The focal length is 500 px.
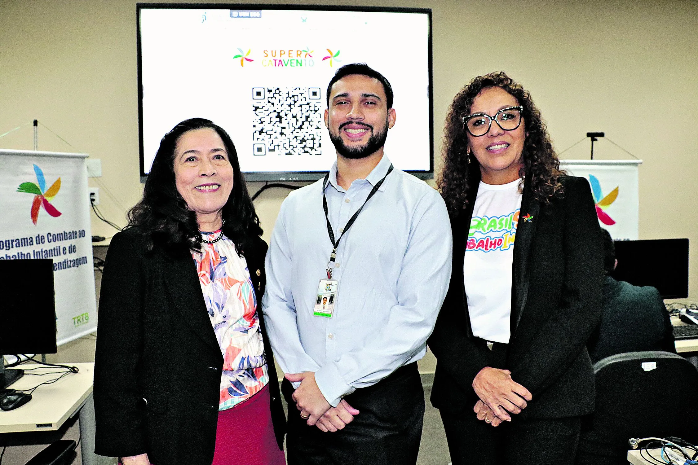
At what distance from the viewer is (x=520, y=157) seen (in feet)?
5.64

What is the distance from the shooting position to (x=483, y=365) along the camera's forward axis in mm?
1546

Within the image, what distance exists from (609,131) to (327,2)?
2553 mm

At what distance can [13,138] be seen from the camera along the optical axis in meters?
3.66

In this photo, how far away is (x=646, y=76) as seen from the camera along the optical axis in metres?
4.24

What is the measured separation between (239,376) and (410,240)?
0.66 metres

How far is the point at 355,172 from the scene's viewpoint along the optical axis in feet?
5.63

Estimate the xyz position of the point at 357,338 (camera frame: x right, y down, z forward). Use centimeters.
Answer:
(3, 32, 154)

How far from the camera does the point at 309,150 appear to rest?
376 cm

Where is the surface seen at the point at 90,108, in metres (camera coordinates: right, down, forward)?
(-1.90, -0.92, 3.71)

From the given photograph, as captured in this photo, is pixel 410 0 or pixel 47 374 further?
pixel 410 0

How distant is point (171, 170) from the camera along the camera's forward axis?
156 centimetres

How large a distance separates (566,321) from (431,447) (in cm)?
195

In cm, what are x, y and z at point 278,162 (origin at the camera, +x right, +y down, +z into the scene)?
(-52, -52, 373)

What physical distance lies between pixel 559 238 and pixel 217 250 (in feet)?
3.51

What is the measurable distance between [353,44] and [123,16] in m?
1.68

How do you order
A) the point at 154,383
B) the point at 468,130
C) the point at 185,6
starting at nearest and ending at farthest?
the point at 154,383 < the point at 468,130 < the point at 185,6

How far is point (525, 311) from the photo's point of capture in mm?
1528

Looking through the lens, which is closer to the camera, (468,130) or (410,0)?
(468,130)

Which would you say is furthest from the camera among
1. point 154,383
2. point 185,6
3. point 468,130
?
point 185,6

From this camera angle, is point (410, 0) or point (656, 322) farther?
point (410, 0)

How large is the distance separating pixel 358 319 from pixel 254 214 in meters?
0.54

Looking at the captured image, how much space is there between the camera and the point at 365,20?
3.73 metres
